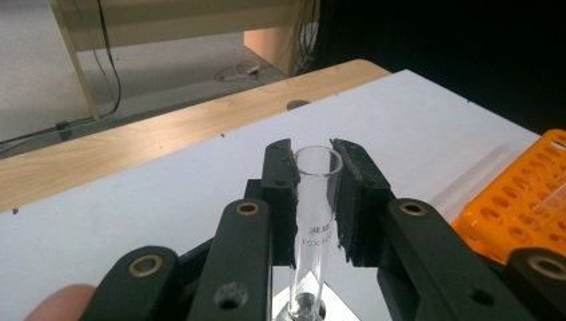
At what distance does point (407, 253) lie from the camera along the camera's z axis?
0.062m

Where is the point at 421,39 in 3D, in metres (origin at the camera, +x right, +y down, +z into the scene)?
(0.538, -0.471, 1.120)

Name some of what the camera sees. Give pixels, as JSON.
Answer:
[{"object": "clear glass tube", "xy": [311, 221]}]

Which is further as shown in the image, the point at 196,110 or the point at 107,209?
the point at 196,110

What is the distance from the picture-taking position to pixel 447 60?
41.65 inches

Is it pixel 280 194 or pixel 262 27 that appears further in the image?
pixel 262 27

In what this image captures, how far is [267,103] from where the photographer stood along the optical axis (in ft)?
1.471

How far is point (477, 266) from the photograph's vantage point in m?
0.054

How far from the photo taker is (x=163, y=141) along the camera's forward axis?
0.358 meters

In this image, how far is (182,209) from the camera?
10.37 inches

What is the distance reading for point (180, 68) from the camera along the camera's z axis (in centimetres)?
186.5

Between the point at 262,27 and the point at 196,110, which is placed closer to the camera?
the point at 196,110

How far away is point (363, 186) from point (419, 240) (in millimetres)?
20

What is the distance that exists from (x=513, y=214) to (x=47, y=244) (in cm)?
37.6

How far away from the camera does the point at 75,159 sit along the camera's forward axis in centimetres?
31.9

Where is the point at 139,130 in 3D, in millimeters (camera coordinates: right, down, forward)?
(-183, -39, 368)

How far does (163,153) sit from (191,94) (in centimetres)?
141.8

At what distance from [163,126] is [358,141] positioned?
0.832 feet
